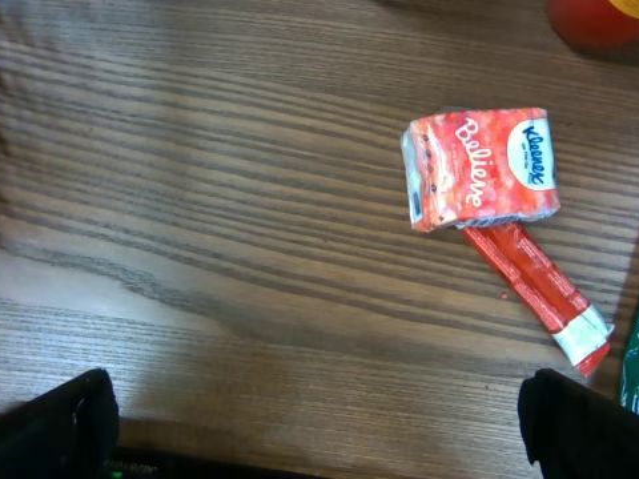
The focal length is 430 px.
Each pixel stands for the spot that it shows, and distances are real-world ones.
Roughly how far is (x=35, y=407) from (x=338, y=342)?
19.7cm

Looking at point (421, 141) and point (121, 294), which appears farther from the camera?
point (121, 294)

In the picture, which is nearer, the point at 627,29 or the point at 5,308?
the point at 627,29

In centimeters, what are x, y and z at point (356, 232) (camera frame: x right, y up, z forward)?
(2.1, 0.4, 25.1)

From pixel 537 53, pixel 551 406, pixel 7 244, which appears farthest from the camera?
pixel 7 244

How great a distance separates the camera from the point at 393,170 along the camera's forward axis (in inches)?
9.68

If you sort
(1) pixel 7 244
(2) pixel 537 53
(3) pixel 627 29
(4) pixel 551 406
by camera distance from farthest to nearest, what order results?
(1) pixel 7 244
(2) pixel 537 53
(3) pixel 627 29
(4) pixel 551 406

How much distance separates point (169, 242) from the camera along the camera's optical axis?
255 millimetres

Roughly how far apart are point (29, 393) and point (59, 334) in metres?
0.04

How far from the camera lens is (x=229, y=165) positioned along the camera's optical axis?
0.815ft

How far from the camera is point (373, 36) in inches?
9.36

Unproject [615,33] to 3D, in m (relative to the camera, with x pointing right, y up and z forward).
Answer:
(0.144, 0.100, 0.206)

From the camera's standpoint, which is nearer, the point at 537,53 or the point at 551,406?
the point at 551,406

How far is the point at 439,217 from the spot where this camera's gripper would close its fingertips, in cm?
14.0

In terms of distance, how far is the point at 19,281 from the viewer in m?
0.26

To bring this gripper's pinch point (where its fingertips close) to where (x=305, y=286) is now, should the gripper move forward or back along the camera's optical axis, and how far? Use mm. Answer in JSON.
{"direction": "forward", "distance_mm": 160}

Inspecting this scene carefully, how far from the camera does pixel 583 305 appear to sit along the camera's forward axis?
24.0 cm

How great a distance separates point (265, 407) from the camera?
0.27 m

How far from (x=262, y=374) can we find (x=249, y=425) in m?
0.03

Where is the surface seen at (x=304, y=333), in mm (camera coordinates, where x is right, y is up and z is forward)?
(-9, -56, 259)

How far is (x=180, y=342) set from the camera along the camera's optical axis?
26.2 cm

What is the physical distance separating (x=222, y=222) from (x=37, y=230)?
0.11 m

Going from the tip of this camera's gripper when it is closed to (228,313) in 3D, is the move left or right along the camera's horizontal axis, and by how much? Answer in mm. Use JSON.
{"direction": "left", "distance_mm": 55}

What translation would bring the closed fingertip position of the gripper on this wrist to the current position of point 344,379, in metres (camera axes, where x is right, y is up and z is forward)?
(0.015, -0.051, 0.166)

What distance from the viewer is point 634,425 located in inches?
2.63

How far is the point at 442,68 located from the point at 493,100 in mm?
34

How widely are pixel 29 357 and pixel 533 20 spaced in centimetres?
35.5
